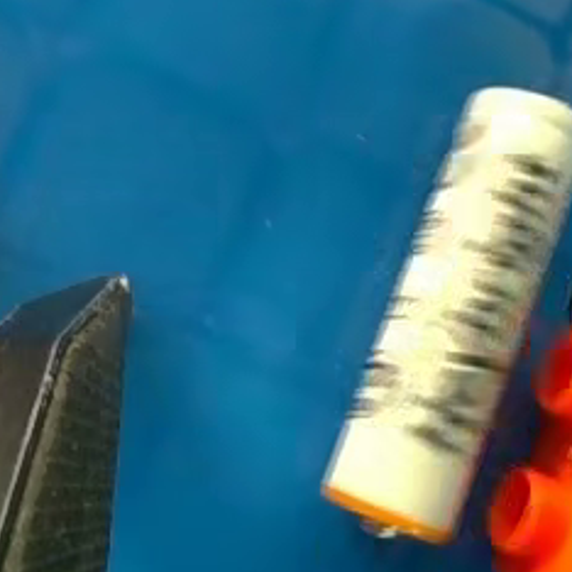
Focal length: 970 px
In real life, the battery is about 5.6 cm long.
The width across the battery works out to 1.6 cm.
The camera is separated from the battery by 11.1 cm.
